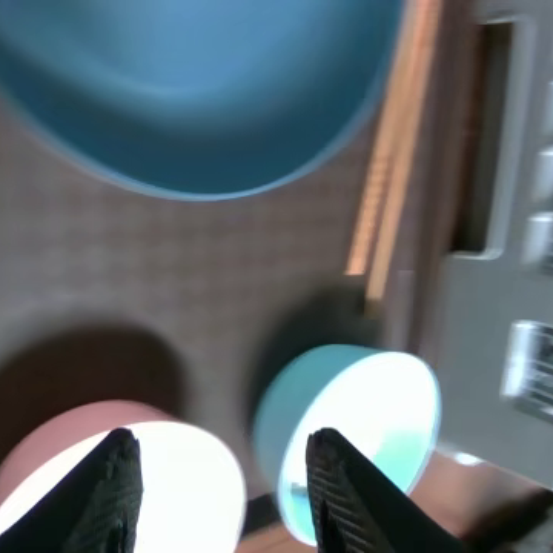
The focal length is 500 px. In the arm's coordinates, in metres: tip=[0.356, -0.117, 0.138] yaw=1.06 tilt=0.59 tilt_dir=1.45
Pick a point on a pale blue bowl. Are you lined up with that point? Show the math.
Pale blue bowl: at (361, 390)
Spot straight below the gripper: (40, 287)
Gap right in the image ≈ 0.185 m
Gap up in the image ≈ -0.089 m
Image right, in the arm's axes = (cos(yaw), sin(yaw)) = (cos(1.06), sin(1.06)) = (0.489, 0.872)
Image up, in the arm's axes = (-sin(yaw), cos(yaw)) = (-0.872, 0.489)
Move = gap right × image right + gap up × image up = 0.185 × (0.489, 0.872) + (-0.089) × (-0.872, 0.489) = (0.168, 0.118) m
New position = tip + move = (0.356, -0.117) + (0.168, 0.118) = (0.524, 0.001) m
Distance to move = √(0.168² + 0.118²) = 0.205 m
Lined up (within 0.02 m)? 0.205 ≥ 0.02, so no
